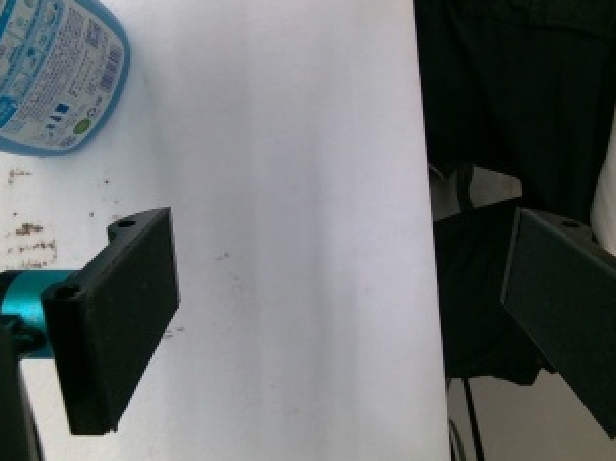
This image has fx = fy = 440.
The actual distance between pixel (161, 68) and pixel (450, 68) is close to 0.243 m.
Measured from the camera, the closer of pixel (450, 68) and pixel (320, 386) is pixel (320, 386).
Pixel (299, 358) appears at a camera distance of 0.264 m.
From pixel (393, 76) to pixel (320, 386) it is 0.187 m.
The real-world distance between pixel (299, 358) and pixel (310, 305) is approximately 0.033 m.
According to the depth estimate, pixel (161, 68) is 0.254 m from the camera.
